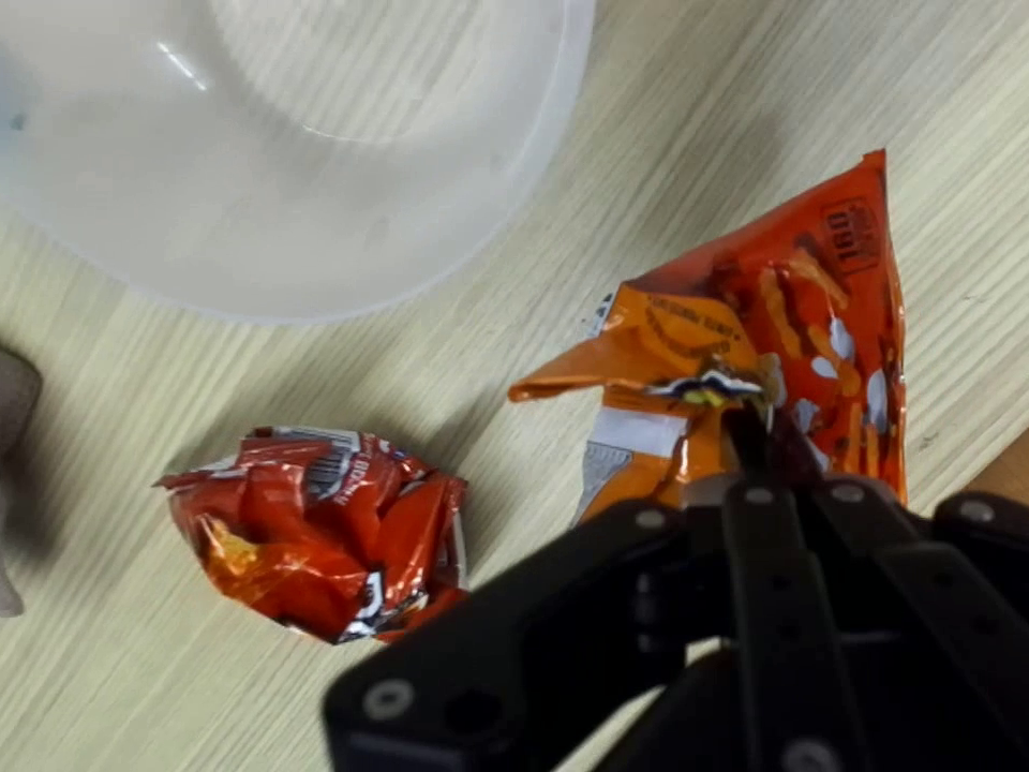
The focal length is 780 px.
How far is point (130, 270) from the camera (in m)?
0.239
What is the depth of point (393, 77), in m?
0.297
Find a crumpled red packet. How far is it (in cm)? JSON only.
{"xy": [315, 531], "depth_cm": 30.9}
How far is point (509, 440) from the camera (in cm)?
34.9
